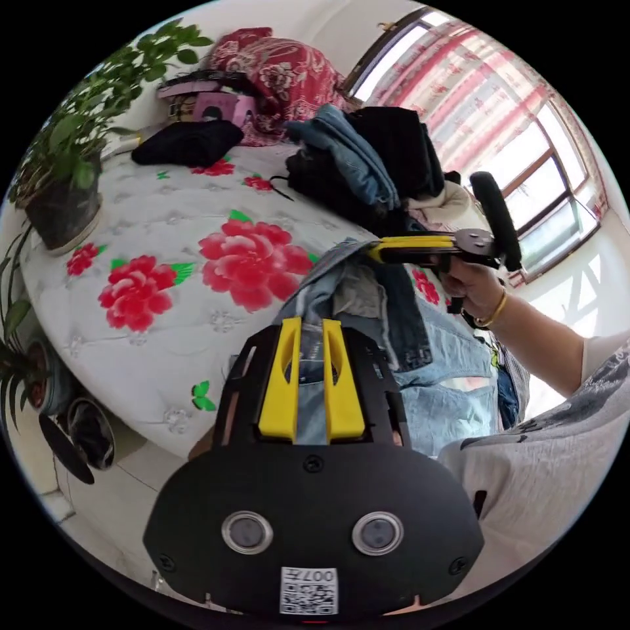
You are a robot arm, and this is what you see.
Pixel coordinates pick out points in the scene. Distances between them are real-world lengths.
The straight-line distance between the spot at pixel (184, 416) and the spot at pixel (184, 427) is 1.7 centimeters.
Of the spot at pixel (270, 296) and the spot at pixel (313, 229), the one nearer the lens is the spot at pixel (270, 296).
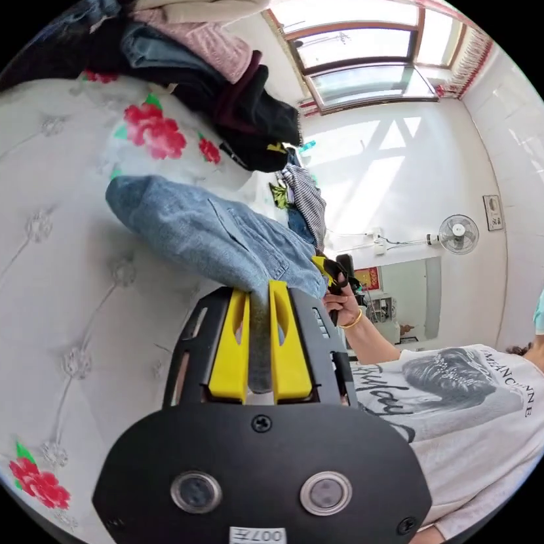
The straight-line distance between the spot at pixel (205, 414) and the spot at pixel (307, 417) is 3.2 centimeters.
